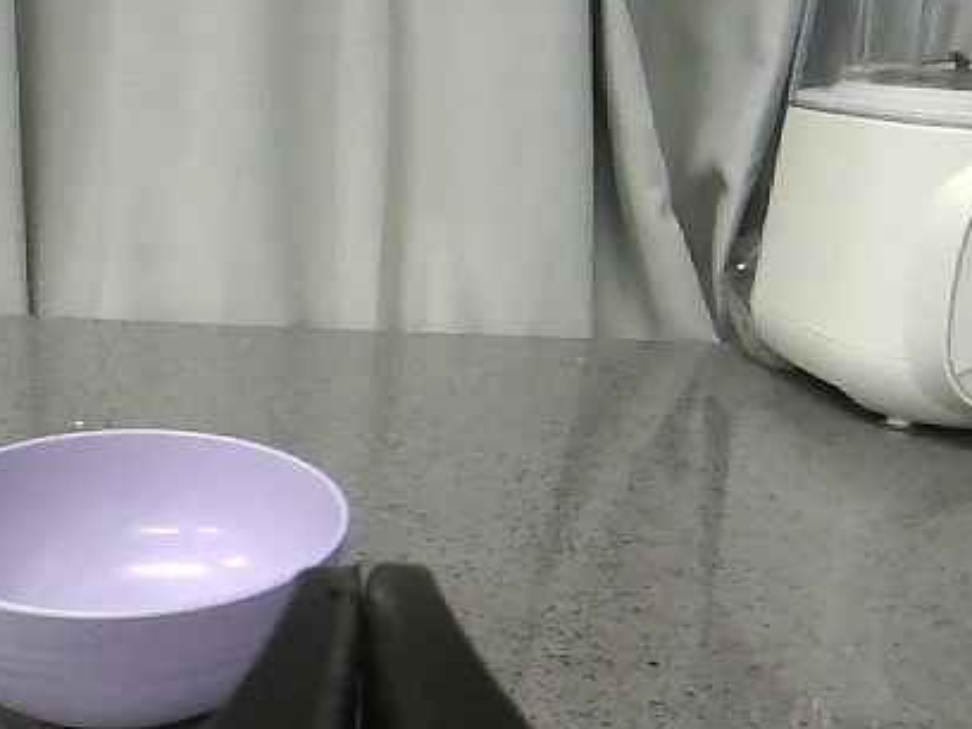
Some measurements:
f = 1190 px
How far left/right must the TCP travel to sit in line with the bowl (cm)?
It's 8.7 cm to the left.
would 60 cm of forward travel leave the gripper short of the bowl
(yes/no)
no
